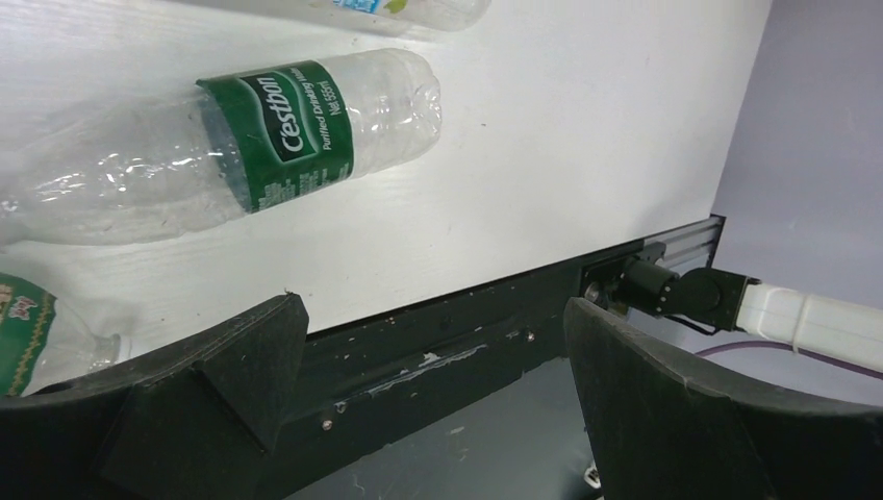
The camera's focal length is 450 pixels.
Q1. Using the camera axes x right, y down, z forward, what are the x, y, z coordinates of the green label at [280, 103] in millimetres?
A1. -76, -69, 205

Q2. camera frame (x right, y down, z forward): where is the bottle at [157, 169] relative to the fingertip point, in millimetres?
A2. -114, -52, 34

